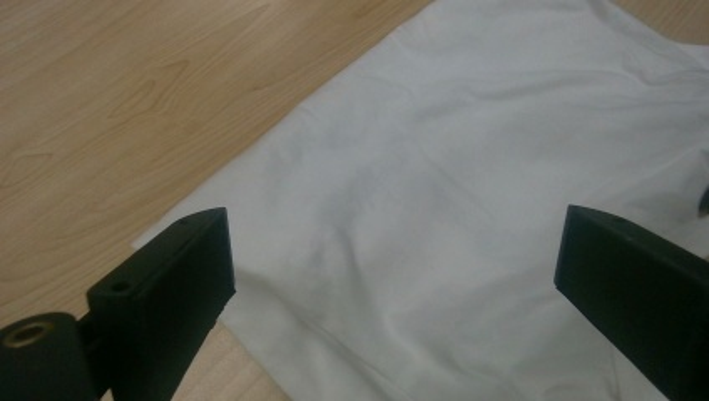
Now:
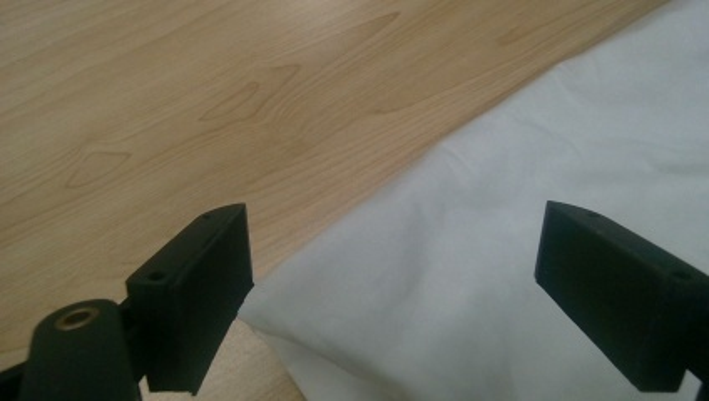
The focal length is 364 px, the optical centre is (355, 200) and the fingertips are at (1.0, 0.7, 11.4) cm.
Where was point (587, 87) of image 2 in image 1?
[419, 42]
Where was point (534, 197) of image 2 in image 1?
[379, 134]
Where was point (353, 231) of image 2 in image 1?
[229, 179]
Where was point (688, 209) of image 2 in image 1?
[502, 126]
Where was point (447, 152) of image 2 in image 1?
[302, 110]
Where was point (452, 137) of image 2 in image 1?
[309, 98]
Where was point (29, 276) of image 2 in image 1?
out of view
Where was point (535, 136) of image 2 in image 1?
[377, 86]
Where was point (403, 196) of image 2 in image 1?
[264, 147]
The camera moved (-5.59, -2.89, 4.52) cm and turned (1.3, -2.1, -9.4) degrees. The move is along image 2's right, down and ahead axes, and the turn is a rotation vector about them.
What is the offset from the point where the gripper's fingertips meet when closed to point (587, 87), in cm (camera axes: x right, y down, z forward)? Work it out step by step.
Match in image 1: (419, 42)
Lens distortion: small
Corrected for the turn = (419, 42) rotated by (-1.3, 2.1, 9.4) degrees = (456, 64)
Parallax in x = 456 − 587 = -131 px
Pixels from centre = 456 − 355 = 101 px
Depth = (focal length × move right − pixels from centre × move ahead) ÷ parallax = (364 × (-5.59) − 101 × 4.52) ÷ (-131) = (-2034.76 − 456.52) ÷ (-131) = -2491.28 ÷ (-131) = 19.0 cm
Right of the camera ≈ 12.3 cm
Down from the camera ≈ -6.0 cm
From the fingertips = (right, down, depth) − fingertips = (12.3, -6.0, 19.0) − (1.0, 0.7, 11.4) = (11.3, -6.7, 7.6) cm
Is that point where the fingertips would close? no
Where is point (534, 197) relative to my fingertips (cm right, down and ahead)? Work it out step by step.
Match in image 1: (379, 134)
Lens distortion: small
Corrected for the turn = (379, 134) rotated by (-1.3, 2.1, 9.4) degrees = (402, 148)
Parallax in x = 402 − 534 = -132 px
Pixels from centre = 402 − 355 = 47 px
Depth = (focal length × move right − pixels from centre × move ahead) ÷ parallax = (364 × (-5.59) − 47 × 4.52) ÷ (-132) = (-2034.76 − 212.44) ÷ (-132) = -2247.2 ÷ (-132) = 17.0 cm
Right of the camera = (x − centre x) × depth ÷ focal length = (534 − 355) × 17.0 ÷ 364 = 8.4 cm
Down from the camera = (y − centre y) × depth ÷ focal length = (197 − 200) × 17.0 ÷ 364 = -0.1 cm
From the fingertips = (right, down, depth) − fingertips = (8.4, -0.1, 17.0) − (1.0, 0.7, 11.4) = (7.4, -0.8, 5.6) cm
Is that point where the fingertips would close? no
